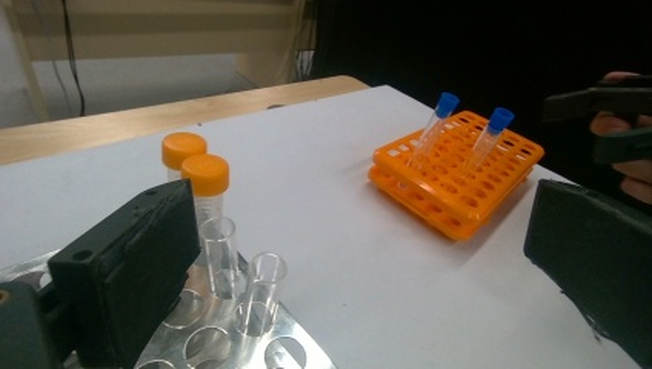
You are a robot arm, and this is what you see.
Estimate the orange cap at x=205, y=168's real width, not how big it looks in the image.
Maybe 19 millimeters.

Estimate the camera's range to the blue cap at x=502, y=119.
Around 280 millimeters.

